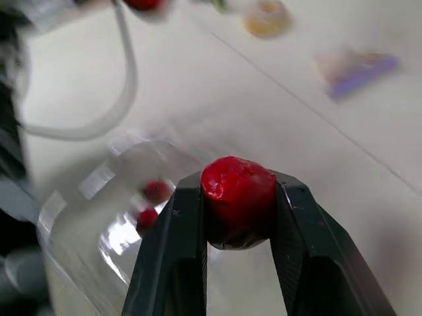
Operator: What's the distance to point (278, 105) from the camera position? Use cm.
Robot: Roughly 37.9 cm.
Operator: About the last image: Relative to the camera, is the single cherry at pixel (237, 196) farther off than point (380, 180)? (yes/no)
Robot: No.
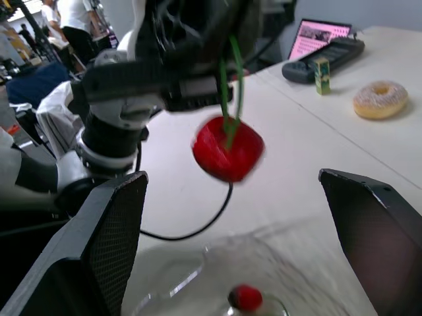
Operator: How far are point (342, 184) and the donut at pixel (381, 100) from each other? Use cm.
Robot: Roughly 40.8 cm.
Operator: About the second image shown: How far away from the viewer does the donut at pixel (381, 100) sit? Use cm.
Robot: Roughly 41.1 cm.
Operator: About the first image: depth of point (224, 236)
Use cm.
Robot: Roughly 7.6 cm.
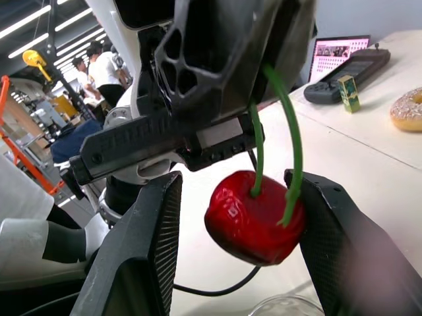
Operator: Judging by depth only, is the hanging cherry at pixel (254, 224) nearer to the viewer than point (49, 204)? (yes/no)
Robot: Yes.
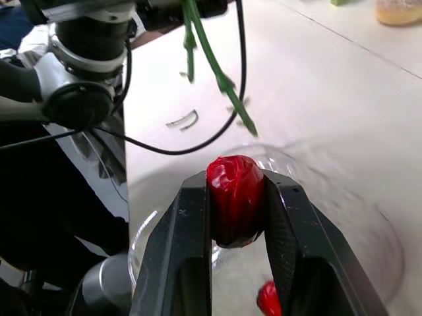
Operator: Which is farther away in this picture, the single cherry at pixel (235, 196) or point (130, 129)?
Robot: Point (130, 129).
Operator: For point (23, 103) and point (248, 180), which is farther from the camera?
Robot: Point (23, 103).
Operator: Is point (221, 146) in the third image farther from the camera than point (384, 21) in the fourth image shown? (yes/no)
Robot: No.
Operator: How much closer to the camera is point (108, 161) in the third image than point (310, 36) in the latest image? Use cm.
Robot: 32.9 cm.
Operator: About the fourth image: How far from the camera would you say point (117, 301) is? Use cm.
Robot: Roughly 37.2 cm.
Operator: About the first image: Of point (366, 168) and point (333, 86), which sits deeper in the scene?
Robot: Point (333, 86).
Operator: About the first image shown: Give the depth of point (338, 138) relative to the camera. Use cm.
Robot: Roughly 32.9 cm.
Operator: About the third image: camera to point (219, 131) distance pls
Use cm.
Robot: Roughly 11.1 cm.
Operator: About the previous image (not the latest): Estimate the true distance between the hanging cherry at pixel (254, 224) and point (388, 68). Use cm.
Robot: Roughly 64.9 cm.
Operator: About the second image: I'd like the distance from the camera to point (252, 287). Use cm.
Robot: Roughly 25.5 cm.
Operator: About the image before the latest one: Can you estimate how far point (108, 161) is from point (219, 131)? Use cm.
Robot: Roughly 4.7 cm.
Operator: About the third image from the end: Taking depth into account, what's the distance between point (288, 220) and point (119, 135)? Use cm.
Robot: Roughly 22.6 cm.
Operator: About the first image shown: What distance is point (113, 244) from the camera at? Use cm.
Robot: Roughly 29.2 cm.
